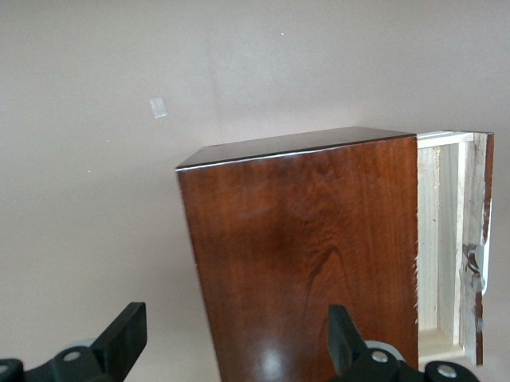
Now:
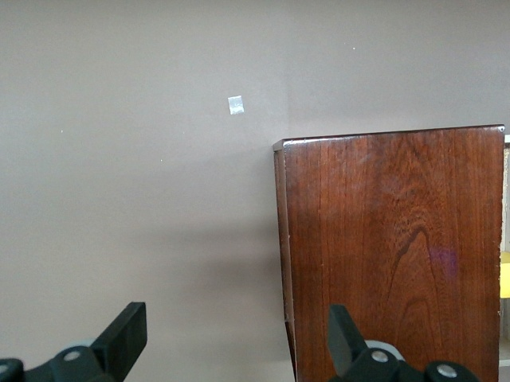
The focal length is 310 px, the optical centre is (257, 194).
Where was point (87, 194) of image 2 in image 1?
[18, 211]
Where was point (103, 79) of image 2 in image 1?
[11, 88]
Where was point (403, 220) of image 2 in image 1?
[314, 241]
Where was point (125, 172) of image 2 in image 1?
[53, 186]
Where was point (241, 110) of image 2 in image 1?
[165, 112]
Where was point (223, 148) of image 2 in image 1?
[152, 154]
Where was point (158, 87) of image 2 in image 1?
[73, 94]
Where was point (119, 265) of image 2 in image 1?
[64, 277]
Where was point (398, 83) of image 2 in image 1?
[333, 70]
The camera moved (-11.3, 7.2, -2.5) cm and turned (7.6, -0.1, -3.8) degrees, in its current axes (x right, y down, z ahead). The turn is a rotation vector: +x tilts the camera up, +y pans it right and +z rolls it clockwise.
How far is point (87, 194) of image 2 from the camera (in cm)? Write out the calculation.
Same point in image 1: (18, 211)
Lens distortion: small
With the camera's turn undone = (18, 211) rotated by (-7.6, 0.1, 3.8) degrees = (14, 237)
Disparity in x = 14 − 87 = -73 px
Pixels from centre = 14 − 257 = -243 px
Depth = (focal length × move right − pixels from centre × move ahead) / disparity = (310 × (-11.3) − (-243) × (-2.5)) / (-73) = (-3503 − 607.5) / (-73) = -4110.5 / (-73) = 56.3 cm
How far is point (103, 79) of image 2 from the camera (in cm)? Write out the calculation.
Same point in image 1: (11, 88)
Lens distortion: small
With the camera's turn undone = (11, 88) rotated by (-7.6, 0.1, 3.8) degrees = (27, 117)
Disparity in x = 27 − 103 = -76 px
Pixels from centre = 27 − 257 = -230 px
Depth = (focal length × move right − pixels from centre × move ahead) / disparity = (310 × (-11.3) − (-230) × (-2.5)) / (-76) = (-3503 − 575) / (-76) = -4078 / (-76) = 53.7 cm
